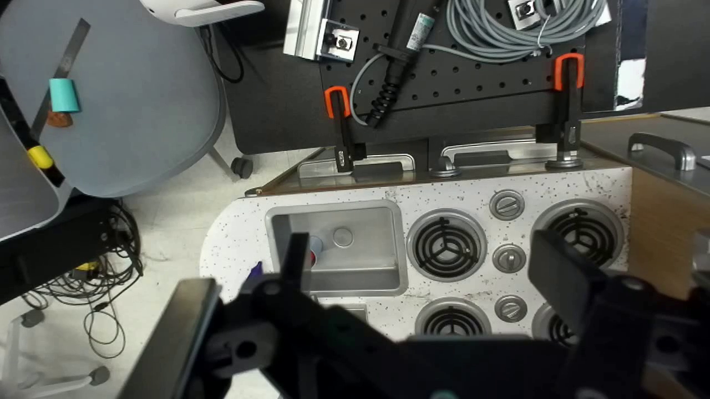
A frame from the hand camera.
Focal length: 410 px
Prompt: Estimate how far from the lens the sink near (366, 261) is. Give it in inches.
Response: Approximately 31.8 in.

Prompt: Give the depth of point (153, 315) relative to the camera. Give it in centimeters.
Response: I'd estimate 171.6 cm.

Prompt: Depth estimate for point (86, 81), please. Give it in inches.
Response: Its depth is about 35.1 in.

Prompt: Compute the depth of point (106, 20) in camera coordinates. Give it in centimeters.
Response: Its depth is about 84.4 cm.

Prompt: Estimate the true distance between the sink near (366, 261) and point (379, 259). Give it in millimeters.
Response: That's roughly 27 mm.

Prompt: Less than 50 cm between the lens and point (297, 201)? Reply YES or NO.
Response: NO

